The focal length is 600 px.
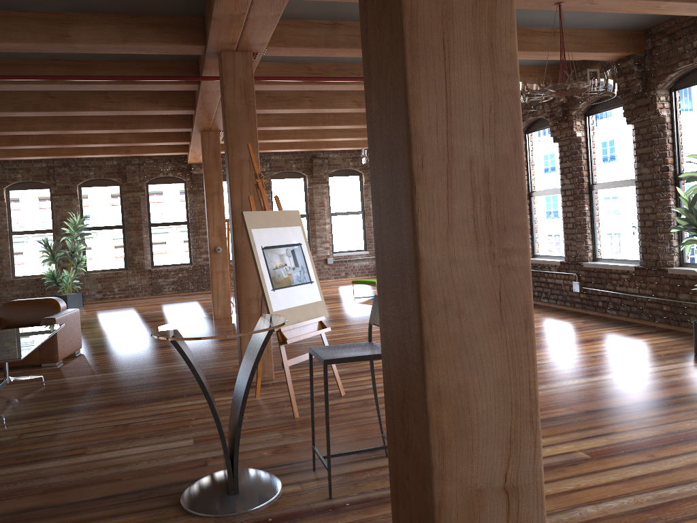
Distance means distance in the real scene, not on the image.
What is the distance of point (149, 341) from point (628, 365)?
234 inches

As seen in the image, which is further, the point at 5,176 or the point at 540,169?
the point at 5,176

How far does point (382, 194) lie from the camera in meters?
1.52

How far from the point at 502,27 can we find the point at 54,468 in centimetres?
379

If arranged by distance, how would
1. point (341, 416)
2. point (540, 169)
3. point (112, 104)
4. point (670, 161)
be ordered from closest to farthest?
point (341, 416) → point (670, 161) → point (112, 104) → point (540, 169)

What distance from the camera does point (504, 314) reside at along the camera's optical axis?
1.40 metres

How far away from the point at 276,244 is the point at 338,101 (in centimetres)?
454

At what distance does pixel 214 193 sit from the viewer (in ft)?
32.2

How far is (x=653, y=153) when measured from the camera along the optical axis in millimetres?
6884

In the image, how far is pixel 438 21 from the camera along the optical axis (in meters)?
1.35

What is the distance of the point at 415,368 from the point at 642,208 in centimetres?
663

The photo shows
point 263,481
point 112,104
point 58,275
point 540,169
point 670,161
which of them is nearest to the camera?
point 263,481

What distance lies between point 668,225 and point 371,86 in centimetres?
637

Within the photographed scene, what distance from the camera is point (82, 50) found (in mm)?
5413

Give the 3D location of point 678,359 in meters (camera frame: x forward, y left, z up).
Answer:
(5.44, -2.97, -1.14)

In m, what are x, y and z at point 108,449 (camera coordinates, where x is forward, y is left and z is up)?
(4.07, 1.62, -1.46)

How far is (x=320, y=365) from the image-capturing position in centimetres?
614

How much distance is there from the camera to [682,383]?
15.5 ft

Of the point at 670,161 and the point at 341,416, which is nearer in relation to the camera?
the point at 341,416

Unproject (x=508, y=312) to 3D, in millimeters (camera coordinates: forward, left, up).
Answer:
(1399, -370, -182)

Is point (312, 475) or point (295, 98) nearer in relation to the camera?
point (312, 475)

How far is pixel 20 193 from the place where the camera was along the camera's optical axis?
13.6m

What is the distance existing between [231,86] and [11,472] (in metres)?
3.53
